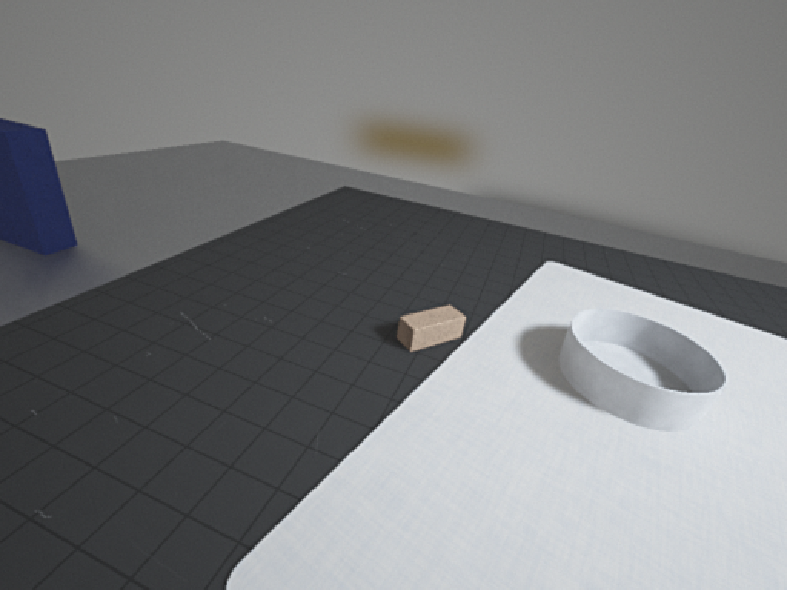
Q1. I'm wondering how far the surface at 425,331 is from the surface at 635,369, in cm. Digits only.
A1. 23.5

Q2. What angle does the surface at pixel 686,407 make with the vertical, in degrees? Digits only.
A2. 2

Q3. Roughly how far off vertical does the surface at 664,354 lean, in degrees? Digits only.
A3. 3

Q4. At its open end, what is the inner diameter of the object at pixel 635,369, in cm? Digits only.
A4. 13.5

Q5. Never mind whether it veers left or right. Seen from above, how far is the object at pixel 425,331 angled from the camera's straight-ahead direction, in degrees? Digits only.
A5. 53

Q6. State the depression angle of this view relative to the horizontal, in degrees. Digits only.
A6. 29

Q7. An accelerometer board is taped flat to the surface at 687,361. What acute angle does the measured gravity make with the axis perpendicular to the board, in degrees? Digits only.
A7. 88

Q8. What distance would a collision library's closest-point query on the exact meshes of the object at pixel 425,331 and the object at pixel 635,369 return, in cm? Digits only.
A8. 10.6

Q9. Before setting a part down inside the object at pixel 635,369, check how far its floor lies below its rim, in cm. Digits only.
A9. 4.3

